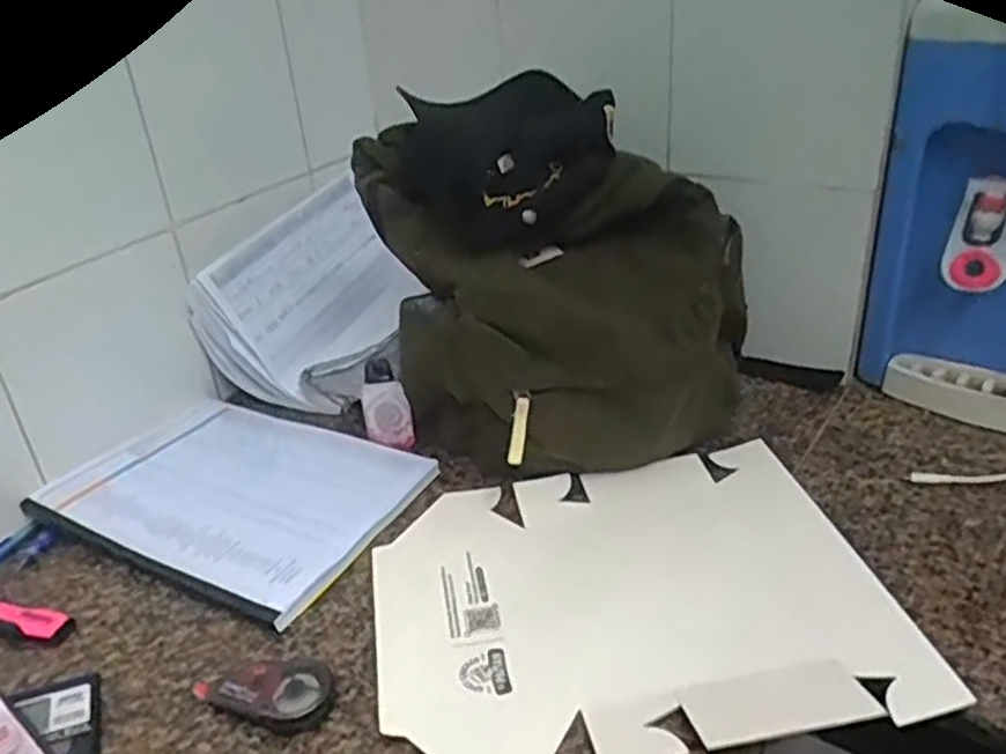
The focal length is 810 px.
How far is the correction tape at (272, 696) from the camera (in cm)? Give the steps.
Edges: (192, 692), (334, 683)
True size ≈ 9.3 cm
Size in the image = sqrt((334 - 192)^2 + (692 - 683)^2) = 142 px
Depth = focal length * true size / size in the image = 810 * 9.3 / 142 = 53.0 cm
